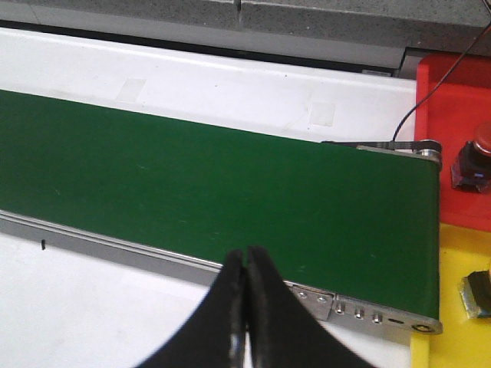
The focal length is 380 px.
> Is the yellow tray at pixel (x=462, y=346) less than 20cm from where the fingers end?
no
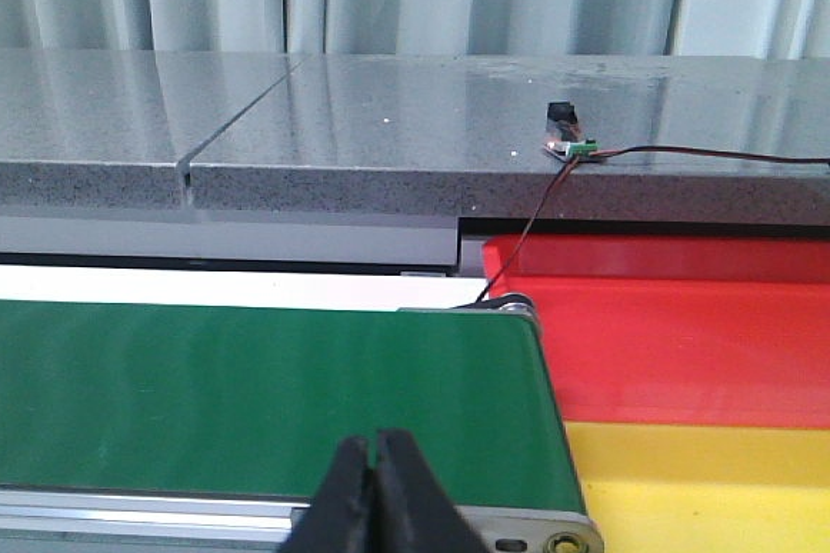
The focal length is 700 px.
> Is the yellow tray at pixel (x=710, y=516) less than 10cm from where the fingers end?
no
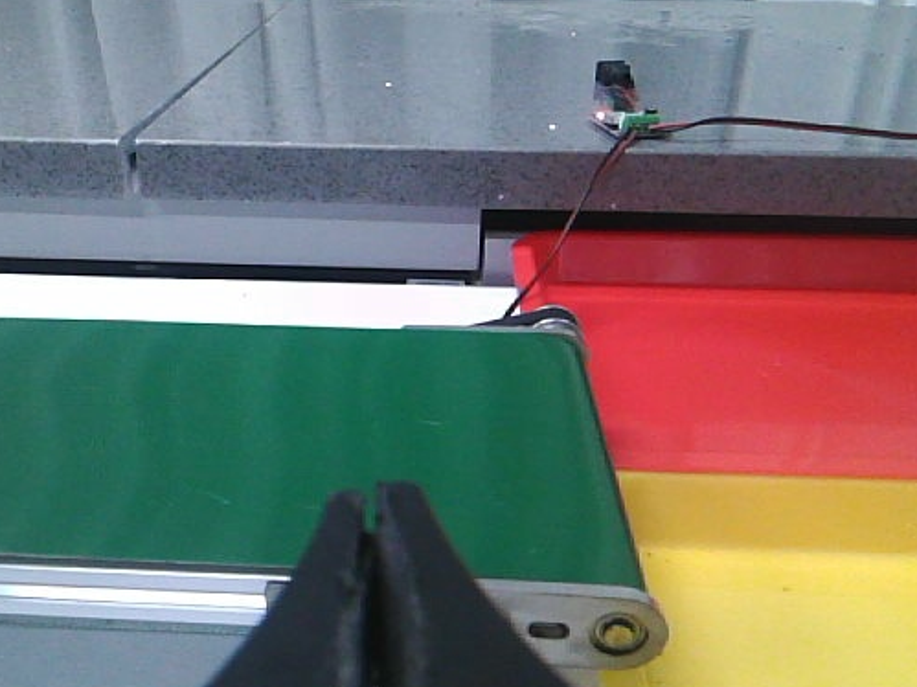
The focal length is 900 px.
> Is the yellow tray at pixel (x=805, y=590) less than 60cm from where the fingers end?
yes
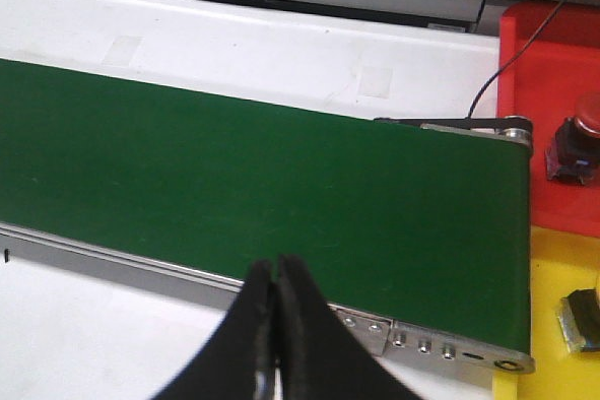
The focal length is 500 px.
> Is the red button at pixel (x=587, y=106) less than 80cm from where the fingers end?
yes
